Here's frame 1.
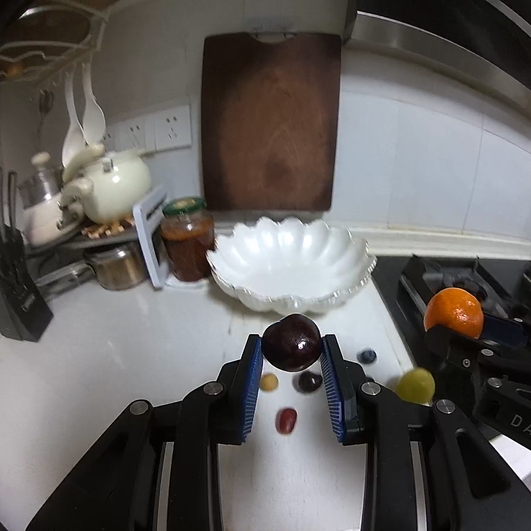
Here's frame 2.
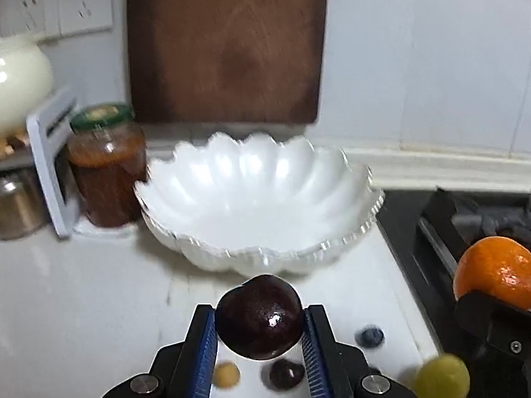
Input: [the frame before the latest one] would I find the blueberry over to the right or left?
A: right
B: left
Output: A: right
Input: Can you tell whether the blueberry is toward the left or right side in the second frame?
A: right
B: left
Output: A: right
